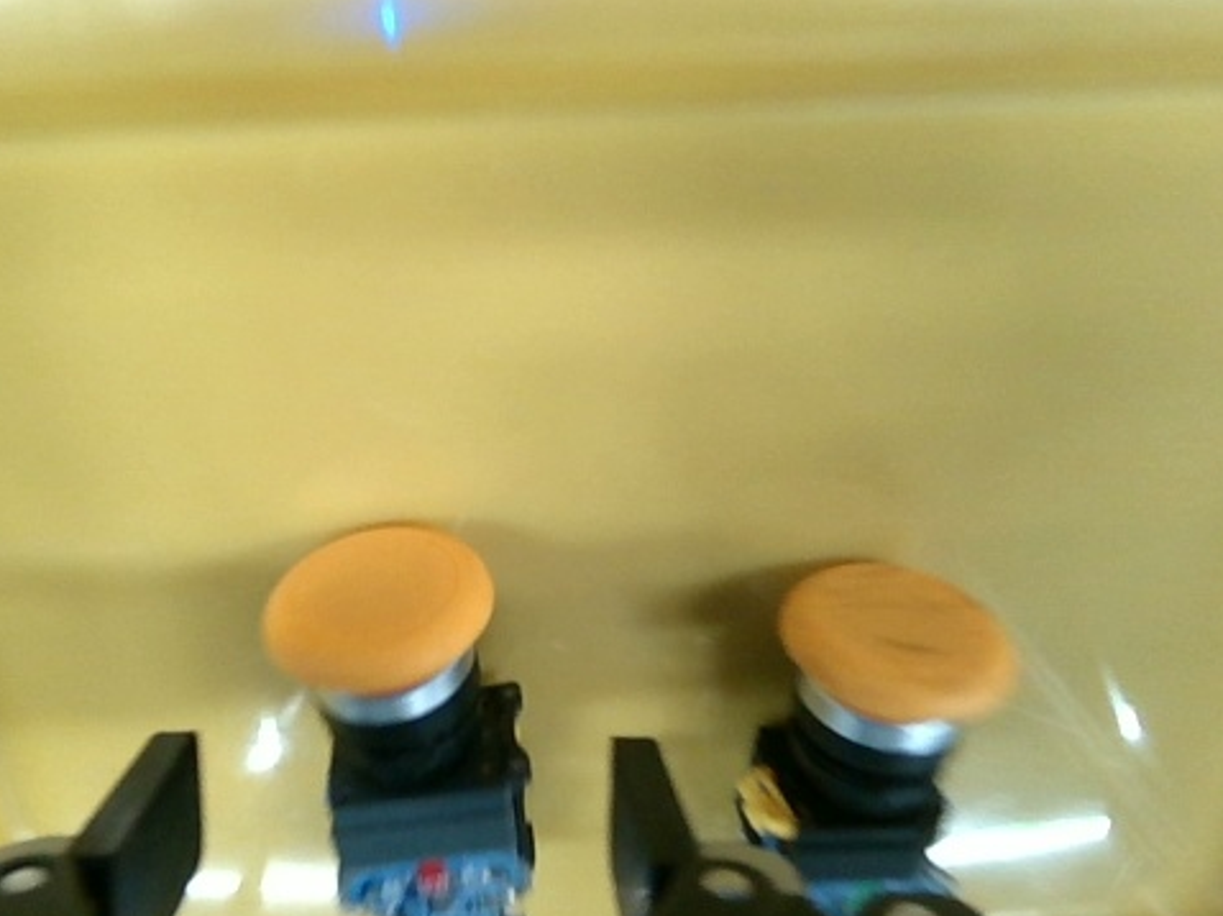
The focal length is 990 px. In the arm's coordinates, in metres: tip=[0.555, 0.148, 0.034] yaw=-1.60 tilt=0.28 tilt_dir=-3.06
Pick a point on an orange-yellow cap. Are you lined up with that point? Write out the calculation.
Orange-yellow cap: at (385, 605)
Going straight down, the gripper lands at: (415, 755)
Gap right in the picture ≈ -0.005 m
Gap up in the picture ≈ 0.025 m
Picture right, in the arm's axes = (cos(yaw), sin(yaw)) = (cos(-1.60), sin(-1.60)) = (-0.029, -1.000)
Picture up, in the arm's axes = (-sin(yaw), cos(yaw)) = (1.000, -0.029)
Move = gap right × picture right + gap up × picture up = -0.005 × (-0.029, -1.000) + 0.025 × (1.000, -0.029) = (0.025, 0.004) m
New position = tip + move = (0.555, 0.148) + (0.025, 0.004) = (0.580, 0.152) m
Distance to move = √(0.025² + 0.004²) = 0.025 m
Lined up (within 0.02 m)? 0.025 ≥ 0.02, so no
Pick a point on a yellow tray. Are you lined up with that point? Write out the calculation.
Yellow tray: at (681, 267)
Going straight down, the gripper lands at: (415, 755)
Gap right in the picture ≈ 0.047 m
Gap up in the picture ≈ 0.078 m
Picture right, in the arm's axes = (cos(yaw), sin(yaw)) = (cos(-1.60), sin(-1.60)) = (-0.029, -1.000)
Picture up, in the arm's axes = (-sin(yaw), cos(yaw)) = (1.000, -0.029)
Move = gap right × picture right + gap up × picture up = 0.047 × (-0.029, -1.000) + 0.078 × (1.000, -0.029) = (0.077, -0.049) m
New position = tip + move = (0.555, 0.148) + (0.077, -0.049) = (0.632, 0.099) m
Distance to move = √(0.077² + (-0.049)²) = 0.091 m
Lined up (within 0.02 m)? 0.091 ≥ 0.02, so no
